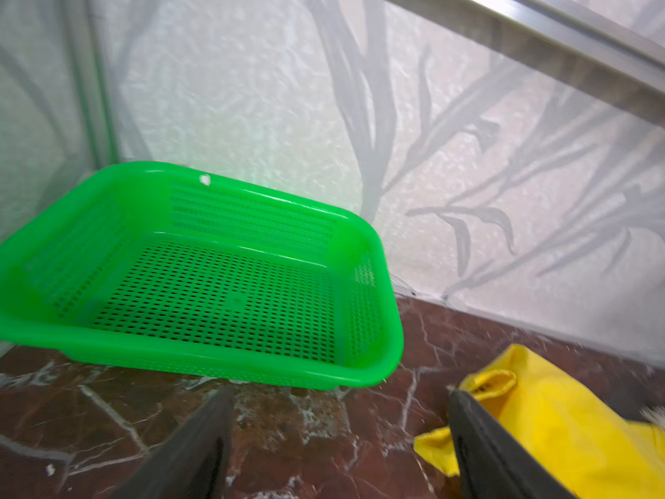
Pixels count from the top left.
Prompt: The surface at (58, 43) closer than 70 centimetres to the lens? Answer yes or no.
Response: yes

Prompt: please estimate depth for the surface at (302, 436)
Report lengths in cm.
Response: 29.4 centimetres

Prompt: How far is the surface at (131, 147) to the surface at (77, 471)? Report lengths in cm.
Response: 36.3 centimetres

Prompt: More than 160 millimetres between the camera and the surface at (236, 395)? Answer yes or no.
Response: yes

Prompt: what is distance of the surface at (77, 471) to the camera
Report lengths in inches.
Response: 9.0 inches

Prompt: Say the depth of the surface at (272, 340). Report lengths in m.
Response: 0.353 metres

